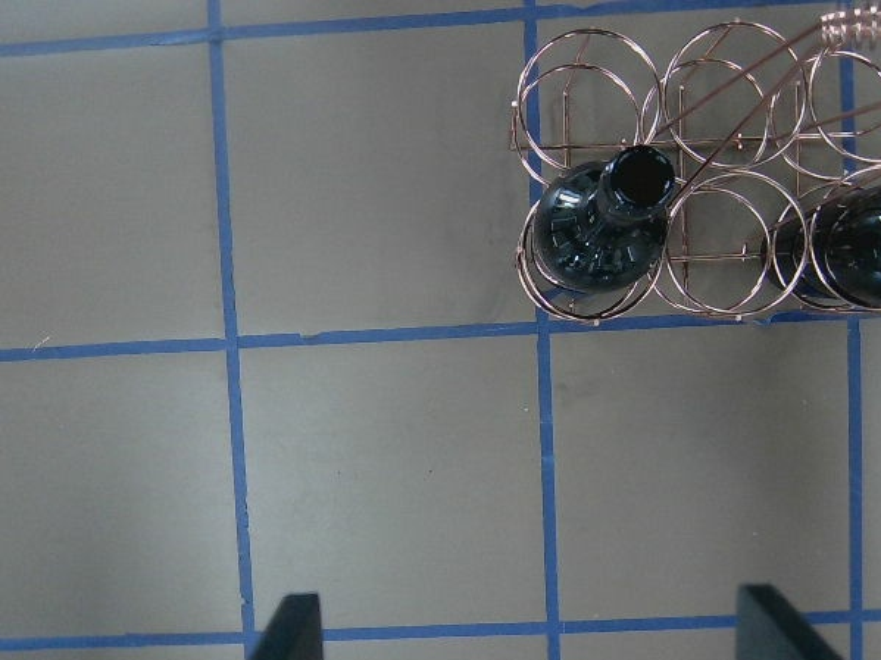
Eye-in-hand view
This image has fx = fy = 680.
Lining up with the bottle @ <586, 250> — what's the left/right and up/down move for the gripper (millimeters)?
45 millimetres to the right, 93 millimetres up
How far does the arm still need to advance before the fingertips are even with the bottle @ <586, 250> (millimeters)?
About 197 millimetres
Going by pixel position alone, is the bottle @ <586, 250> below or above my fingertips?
Above
